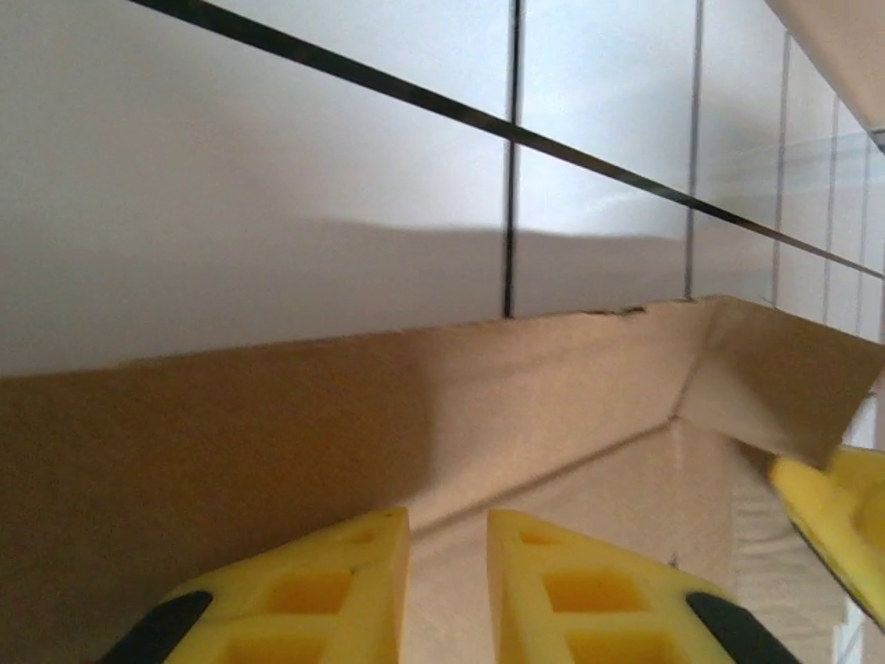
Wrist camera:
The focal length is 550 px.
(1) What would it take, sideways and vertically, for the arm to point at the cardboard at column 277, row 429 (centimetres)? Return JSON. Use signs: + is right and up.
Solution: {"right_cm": -2.7, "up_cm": 2.1}
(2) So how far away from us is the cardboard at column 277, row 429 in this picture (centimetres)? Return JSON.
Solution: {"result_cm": 8.5}
